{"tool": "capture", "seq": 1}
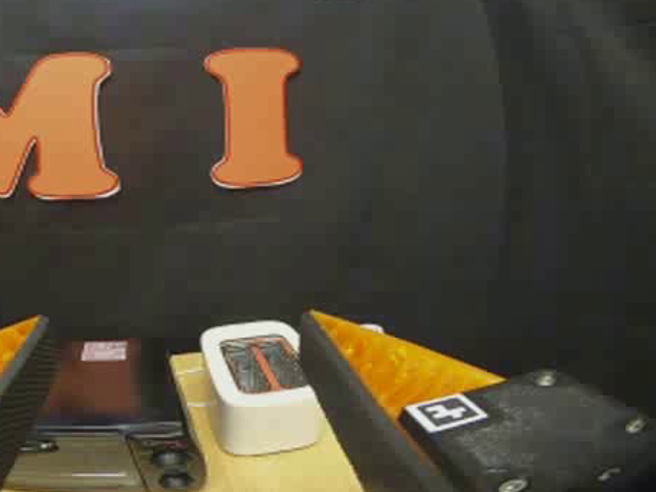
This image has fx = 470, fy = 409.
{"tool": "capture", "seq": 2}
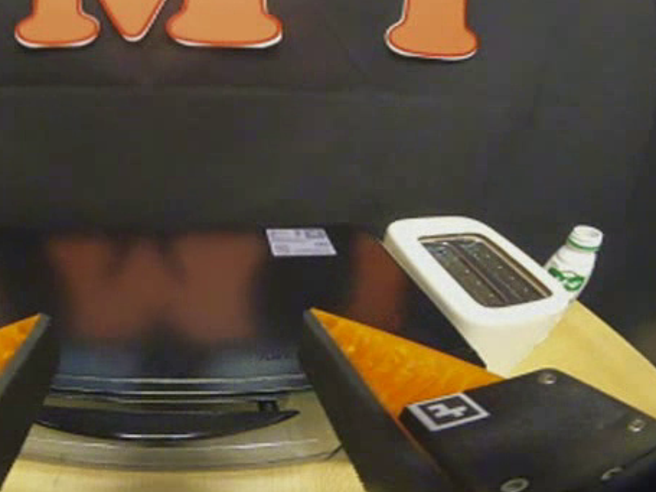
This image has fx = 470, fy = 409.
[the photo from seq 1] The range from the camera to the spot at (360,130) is 86 centimetres.
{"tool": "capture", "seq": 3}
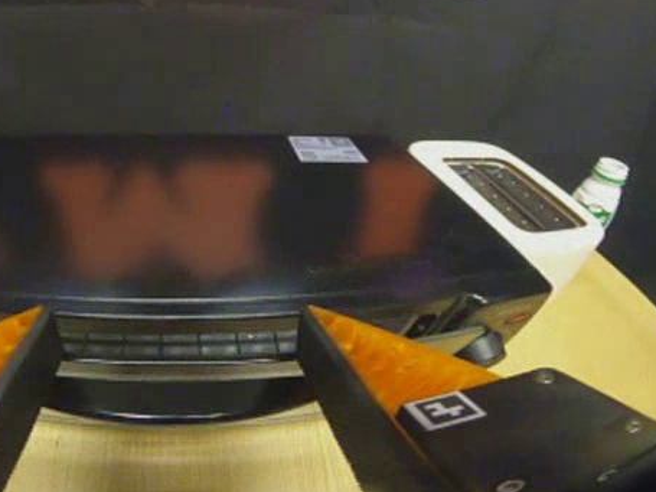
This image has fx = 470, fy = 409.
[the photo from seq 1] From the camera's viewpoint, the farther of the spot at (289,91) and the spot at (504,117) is the spot at (504,117).
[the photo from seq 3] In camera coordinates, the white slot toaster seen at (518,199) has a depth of 42 centimetres.
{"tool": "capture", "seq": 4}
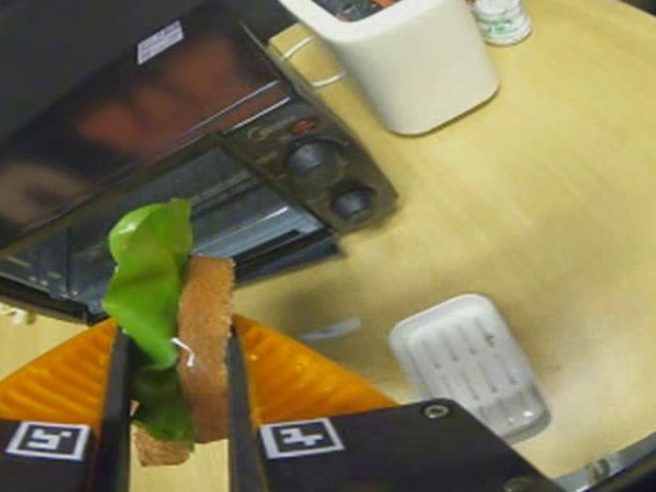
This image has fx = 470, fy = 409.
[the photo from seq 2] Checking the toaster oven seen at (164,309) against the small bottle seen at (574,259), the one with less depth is the toaster oven.
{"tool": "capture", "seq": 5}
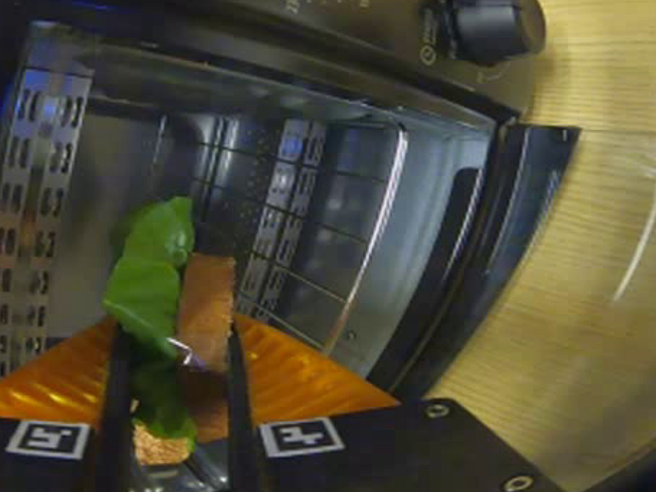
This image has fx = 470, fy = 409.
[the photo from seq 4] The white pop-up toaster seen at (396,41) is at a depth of 32 centimetres.
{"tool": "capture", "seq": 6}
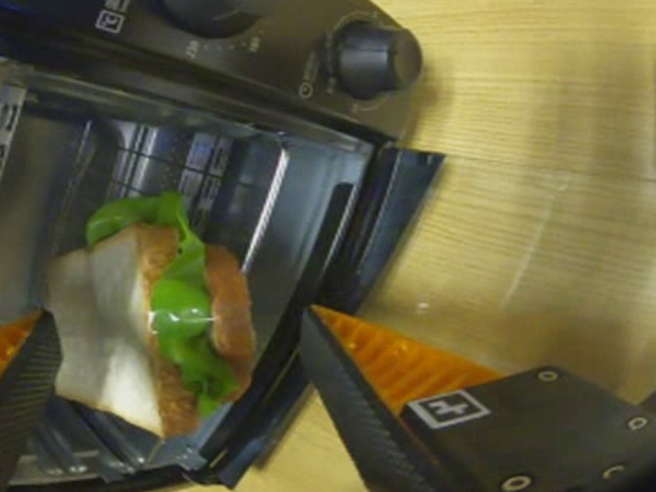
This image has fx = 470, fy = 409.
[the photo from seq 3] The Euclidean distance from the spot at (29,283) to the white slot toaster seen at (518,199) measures 39 centimetres.
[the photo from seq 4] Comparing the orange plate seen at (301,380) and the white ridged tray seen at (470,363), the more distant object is the white ridged tray.
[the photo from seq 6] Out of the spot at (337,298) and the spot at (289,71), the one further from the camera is the spot at (337,298).
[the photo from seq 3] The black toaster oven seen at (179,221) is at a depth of 24 centimetres.
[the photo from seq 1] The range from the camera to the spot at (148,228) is 76 centimetres.
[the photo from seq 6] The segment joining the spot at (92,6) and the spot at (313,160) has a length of 13 centimetres.
